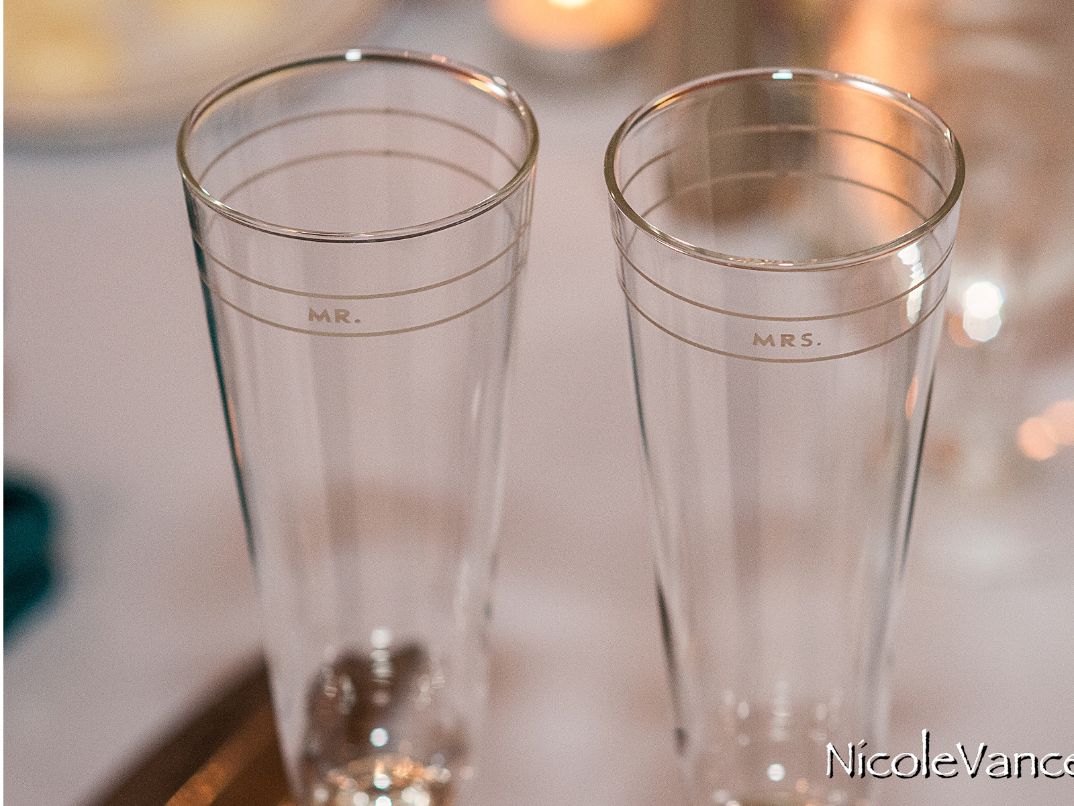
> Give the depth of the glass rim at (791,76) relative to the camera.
Estimated at 32.9 cm.
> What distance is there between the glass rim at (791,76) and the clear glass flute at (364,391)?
Estimated: 8.5 cm.
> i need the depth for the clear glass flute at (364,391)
That's 32.8 cm.
